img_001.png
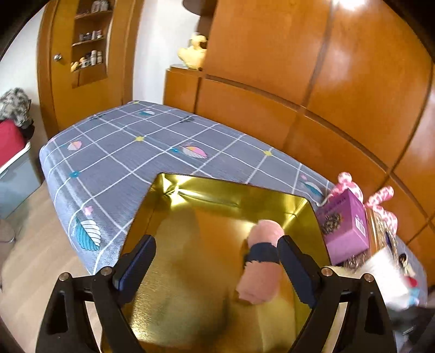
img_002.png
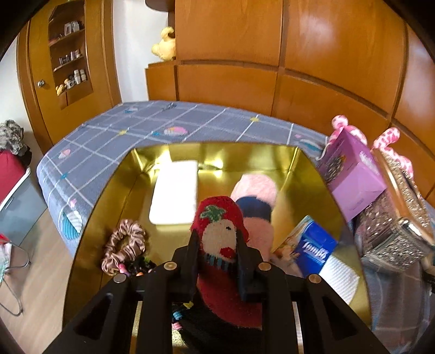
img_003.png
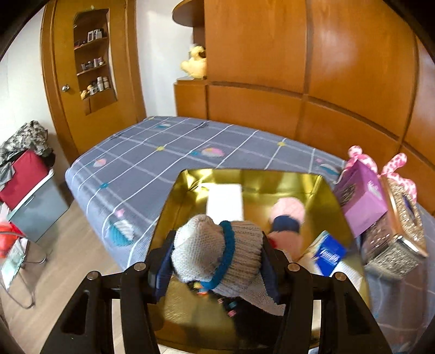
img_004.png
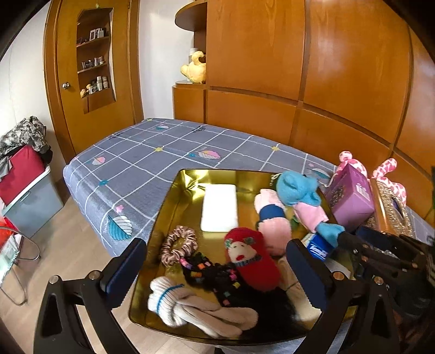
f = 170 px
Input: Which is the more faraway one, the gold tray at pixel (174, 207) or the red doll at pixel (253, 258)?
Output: The gold tray is further.
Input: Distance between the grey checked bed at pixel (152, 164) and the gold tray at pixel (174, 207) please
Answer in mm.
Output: About 198 mm apart.
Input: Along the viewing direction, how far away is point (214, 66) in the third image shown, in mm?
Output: Depth: 533 mm.
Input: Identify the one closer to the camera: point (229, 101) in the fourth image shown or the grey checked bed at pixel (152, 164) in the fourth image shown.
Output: Going with the grey checked bed at pixel (152, 164) in the fourth image shown.
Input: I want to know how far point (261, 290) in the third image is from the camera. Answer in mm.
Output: Its depth is about 95 mm.
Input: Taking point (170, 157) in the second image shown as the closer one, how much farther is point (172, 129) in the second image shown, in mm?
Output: It's 132 mm deeper.
